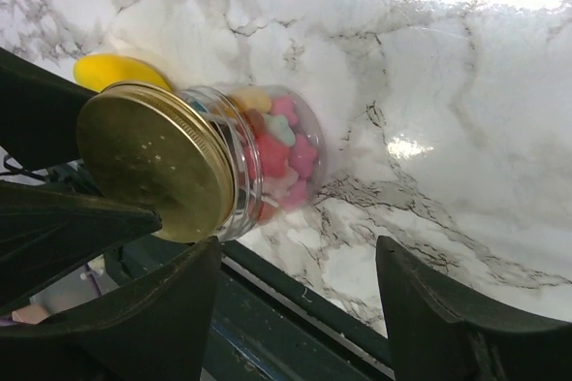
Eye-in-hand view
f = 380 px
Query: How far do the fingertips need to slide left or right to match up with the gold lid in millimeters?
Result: left by 66
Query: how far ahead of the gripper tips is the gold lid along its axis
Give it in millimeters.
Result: 43
